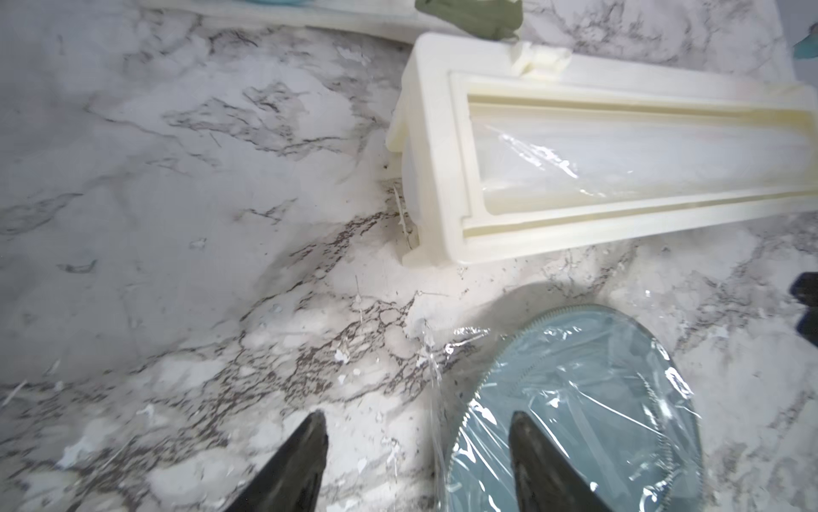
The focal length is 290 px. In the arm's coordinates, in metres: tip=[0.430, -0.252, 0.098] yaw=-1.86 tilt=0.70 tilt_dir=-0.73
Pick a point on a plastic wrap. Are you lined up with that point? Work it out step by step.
Plastic wrap: pixel (583, 370)
Going straight down, the gripper lands at: (366, 371)
Offset right in the picture ~ 0.163 m
Offset up in the picture ~ -0.009 m
Picture right, in the arm's axes = (cos(yaw), sin(yaw)) = (cos(-1.86), sin(-1.86)) = (-0.285, -0.958)
Picture up, in the arm's axes = (-sin(yaw), cos(yaw)) = (0.958, -0.285)
Move = offset right * picture right + offset up * picture up = 0.163 * (-0.285, -0.958) + (-0.009) * (0.958, -0.285) = (-0.055, -0.154) m
Goal = tip + move = (0.430, -0.252) + (-0.055, -0.154) = (0.375, -0.406) m
Distance to move = sqrt((-0.055)**2 + (-0.154)**2) = 0.164 m
Lined up (within 0.02 m)? 0.164 >= 0.02, so no
